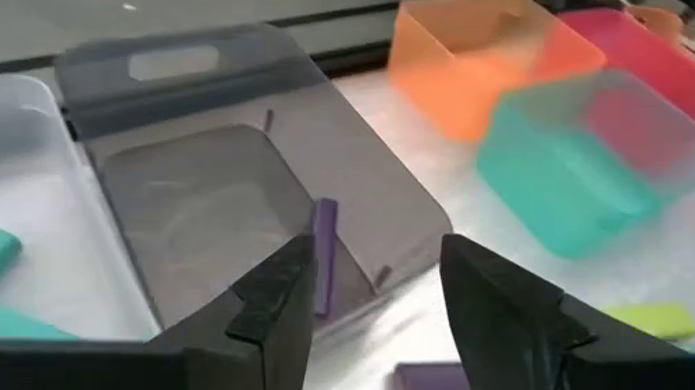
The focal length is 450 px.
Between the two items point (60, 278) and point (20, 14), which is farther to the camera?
point (20, 14)

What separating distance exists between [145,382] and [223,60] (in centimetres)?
28.4

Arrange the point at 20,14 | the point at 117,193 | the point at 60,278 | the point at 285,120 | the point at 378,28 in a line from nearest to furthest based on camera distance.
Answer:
the point at 60,278, the point at 117,193, the point at 285,120, the point at 20,14, the point at 378,28

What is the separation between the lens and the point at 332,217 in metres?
0.273

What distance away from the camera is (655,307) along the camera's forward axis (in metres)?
0.318

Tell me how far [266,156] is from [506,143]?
0.596 ft

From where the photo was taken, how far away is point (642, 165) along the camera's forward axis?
435mm

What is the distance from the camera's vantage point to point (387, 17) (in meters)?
2.316

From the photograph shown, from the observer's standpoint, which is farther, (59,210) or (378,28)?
(378,28)

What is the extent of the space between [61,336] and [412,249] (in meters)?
0.178

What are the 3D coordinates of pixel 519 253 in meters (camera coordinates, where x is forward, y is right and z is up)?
(0.339, 0.126, -0.043)

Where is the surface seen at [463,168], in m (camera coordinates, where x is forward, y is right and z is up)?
(0.382, 0.097, 0.022)

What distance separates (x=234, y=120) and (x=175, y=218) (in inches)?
3.94

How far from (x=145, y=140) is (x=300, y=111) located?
0.112 meters

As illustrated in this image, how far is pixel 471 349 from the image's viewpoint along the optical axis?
0.288ft

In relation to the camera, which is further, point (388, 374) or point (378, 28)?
point (378, 28)

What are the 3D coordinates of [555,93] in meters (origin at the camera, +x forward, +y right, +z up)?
(0.394, 0.179, 0.088)

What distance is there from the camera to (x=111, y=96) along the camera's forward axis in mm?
268

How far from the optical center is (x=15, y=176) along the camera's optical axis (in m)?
0.258

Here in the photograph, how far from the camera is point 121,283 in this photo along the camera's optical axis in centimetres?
24.0

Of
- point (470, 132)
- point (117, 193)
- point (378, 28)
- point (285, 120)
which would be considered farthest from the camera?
point (378, 28)

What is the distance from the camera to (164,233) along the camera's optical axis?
0.268 metres

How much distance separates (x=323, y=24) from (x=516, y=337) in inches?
87.12
